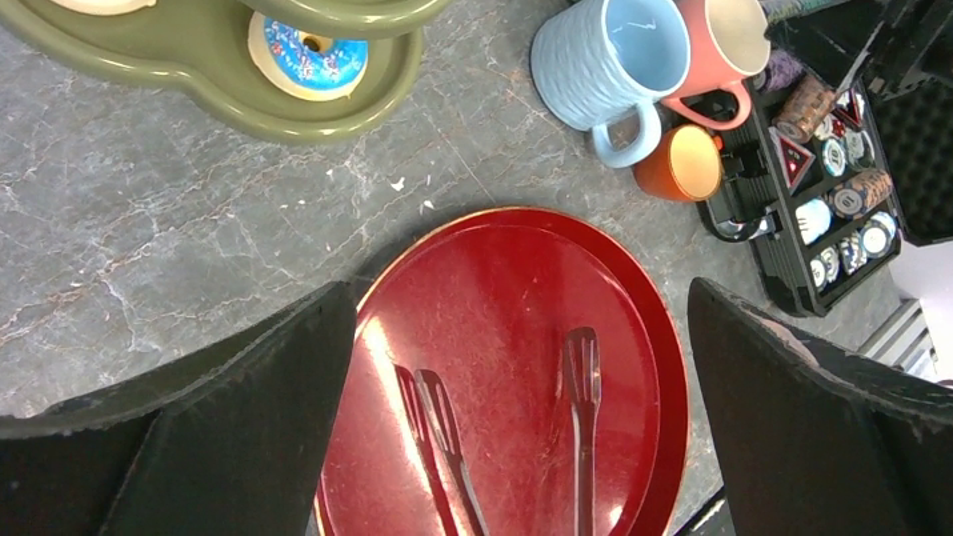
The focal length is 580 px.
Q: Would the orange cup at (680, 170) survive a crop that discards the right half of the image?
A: no
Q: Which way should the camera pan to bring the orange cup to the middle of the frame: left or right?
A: right
